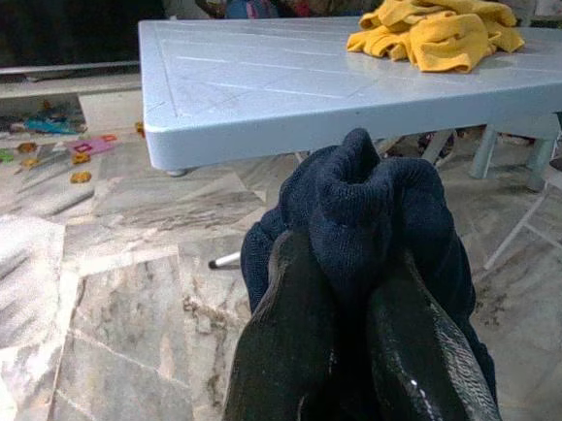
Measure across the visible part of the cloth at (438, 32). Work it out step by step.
Actual size ~ 26.3 cm
Endpoints: (357, 32), (517, 32)
Apparent size = 517 - 357 = 160 px
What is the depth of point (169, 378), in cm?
93.4
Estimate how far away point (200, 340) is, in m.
1.024
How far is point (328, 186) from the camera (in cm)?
6.9
